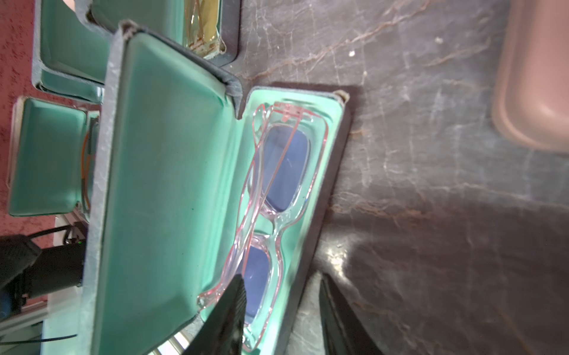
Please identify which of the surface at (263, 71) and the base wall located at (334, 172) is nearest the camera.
the base wall located at (334, 172)
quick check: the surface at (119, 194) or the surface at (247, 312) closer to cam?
the surface at (119, 194)
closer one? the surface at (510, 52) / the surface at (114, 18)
the surface at (510, 52)
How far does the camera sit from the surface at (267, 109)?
0.128 m
